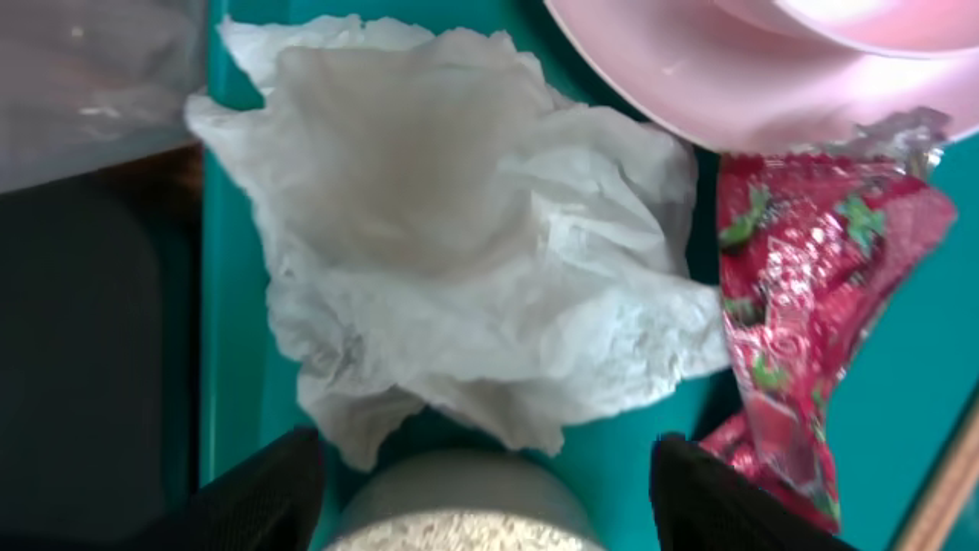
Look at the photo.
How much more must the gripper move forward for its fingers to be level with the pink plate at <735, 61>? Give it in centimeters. approx. 7.6 centimeters
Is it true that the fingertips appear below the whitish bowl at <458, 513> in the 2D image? no
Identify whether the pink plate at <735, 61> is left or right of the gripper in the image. right
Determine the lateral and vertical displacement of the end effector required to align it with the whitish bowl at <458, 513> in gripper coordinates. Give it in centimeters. left 0.8 centimeters, down 4.6 centimeters
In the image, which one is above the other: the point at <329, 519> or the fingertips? the fingertips
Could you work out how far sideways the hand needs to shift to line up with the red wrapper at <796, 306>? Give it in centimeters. right 7.3 centimeters
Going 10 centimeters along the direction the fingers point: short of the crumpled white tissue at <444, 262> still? no
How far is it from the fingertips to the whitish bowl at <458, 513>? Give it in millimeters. approx. 53 millimeters
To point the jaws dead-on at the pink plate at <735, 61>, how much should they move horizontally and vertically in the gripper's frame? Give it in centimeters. right 6.7 centimeters, up 6.6 centimeters
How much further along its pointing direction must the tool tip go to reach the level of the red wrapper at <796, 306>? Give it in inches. approx. 1.2 inches
